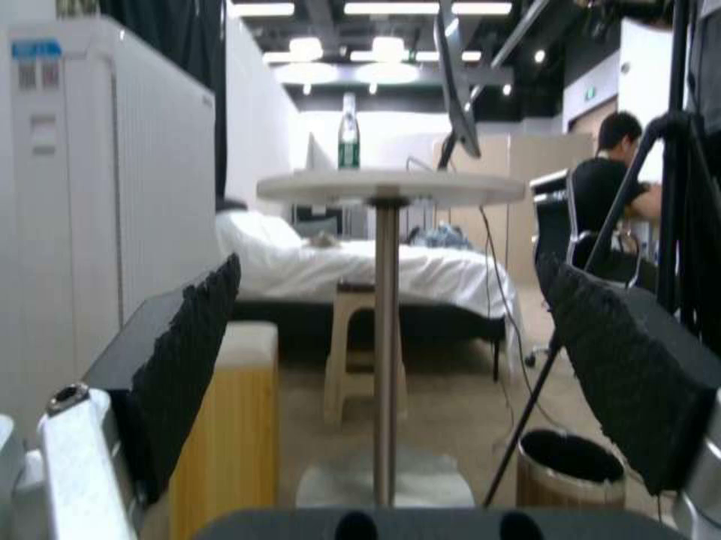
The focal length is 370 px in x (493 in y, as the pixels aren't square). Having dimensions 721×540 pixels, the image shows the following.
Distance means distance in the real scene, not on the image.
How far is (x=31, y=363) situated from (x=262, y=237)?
1.29 metres

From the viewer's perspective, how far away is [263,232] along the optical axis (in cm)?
221.9

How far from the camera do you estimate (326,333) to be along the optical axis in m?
2.29

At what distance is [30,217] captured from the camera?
3.158ft

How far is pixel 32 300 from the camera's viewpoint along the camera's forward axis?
3.225 feet

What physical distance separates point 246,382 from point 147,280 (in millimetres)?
452

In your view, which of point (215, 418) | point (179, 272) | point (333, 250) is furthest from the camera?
point (333, 250)

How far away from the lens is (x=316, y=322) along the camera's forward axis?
2322 mm

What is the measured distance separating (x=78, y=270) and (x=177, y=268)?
287mm

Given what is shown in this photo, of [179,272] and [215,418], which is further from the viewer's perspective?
[179,272]

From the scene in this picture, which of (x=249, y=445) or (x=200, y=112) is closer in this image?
(x=249, y=445)

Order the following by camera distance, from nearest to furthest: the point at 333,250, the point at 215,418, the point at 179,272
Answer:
the point at 215,418
the point at 179,272
the point at 333,250

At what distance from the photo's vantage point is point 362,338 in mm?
1945

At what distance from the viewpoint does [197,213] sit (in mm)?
1317

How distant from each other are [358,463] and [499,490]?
471 millimetres

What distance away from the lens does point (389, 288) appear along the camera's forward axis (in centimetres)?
107.2

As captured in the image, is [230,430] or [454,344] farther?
[454,344]

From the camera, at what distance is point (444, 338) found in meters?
2.34

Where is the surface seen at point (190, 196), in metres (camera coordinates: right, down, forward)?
(-0.597, -0.187, 1.265)

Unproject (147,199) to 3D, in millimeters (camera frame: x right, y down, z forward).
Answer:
(-625, -149, 1057)

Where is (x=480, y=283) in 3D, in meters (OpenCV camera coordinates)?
(0.679, 0.069, 2.090)

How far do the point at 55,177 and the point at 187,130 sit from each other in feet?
1.30

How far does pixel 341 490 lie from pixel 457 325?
4.546ft
